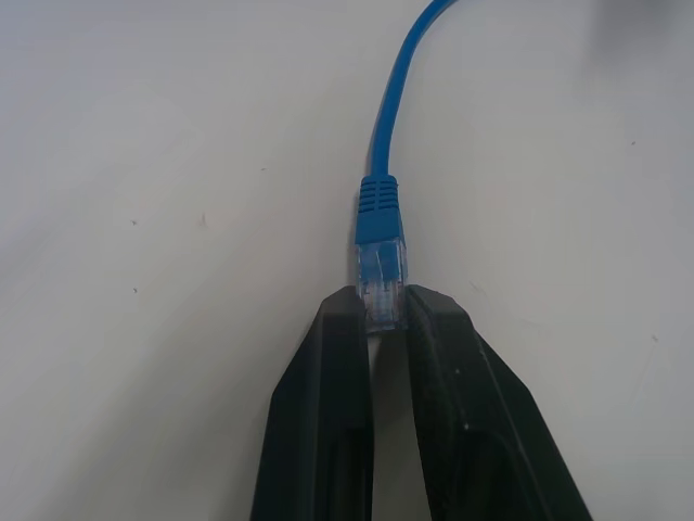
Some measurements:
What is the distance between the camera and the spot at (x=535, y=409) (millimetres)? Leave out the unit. 64
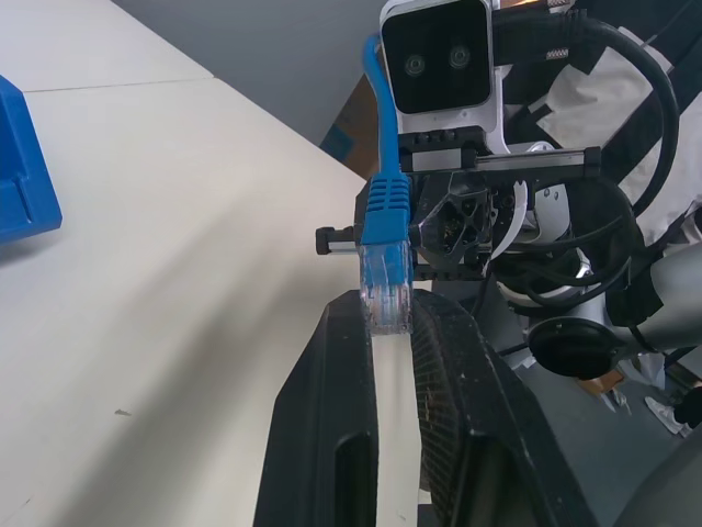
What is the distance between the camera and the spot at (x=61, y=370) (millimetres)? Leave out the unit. 191
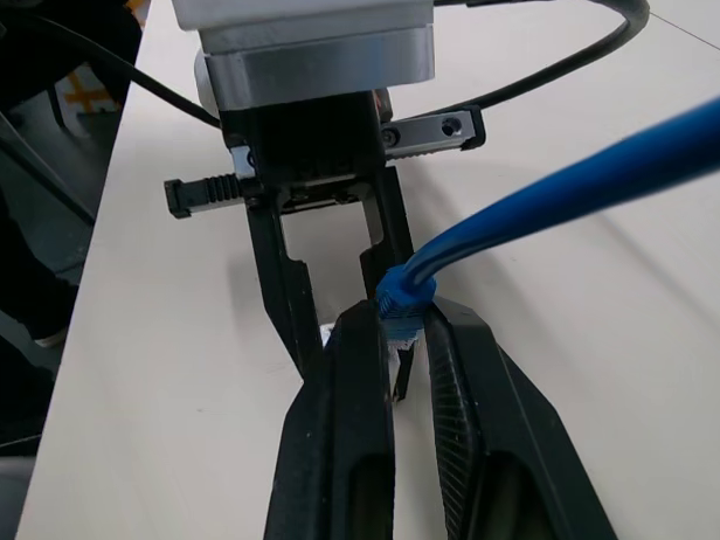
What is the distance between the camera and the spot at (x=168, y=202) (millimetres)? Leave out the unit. 149
